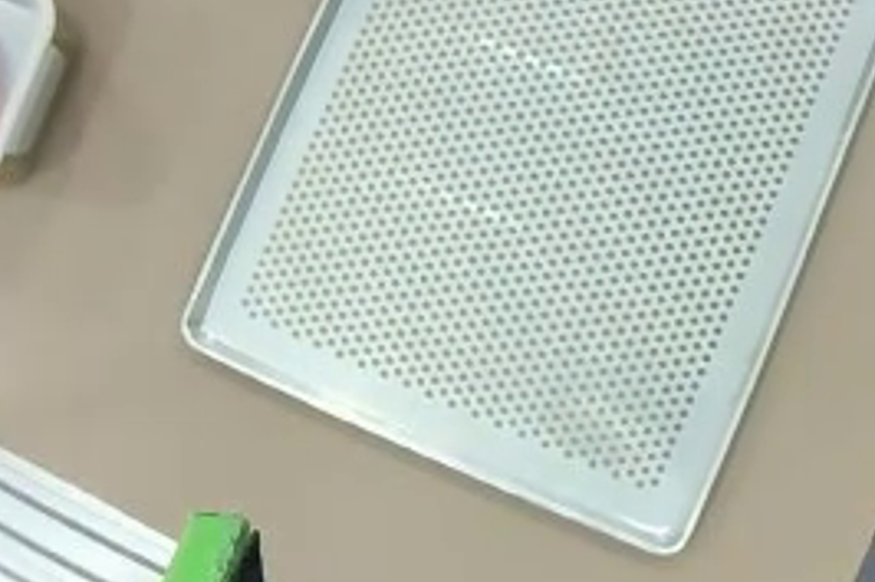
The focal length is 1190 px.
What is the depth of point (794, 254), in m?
0.64
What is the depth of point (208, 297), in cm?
65.8
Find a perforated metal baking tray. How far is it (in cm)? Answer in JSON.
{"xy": [518, 231], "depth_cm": 65.5}
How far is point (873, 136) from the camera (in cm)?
65.2
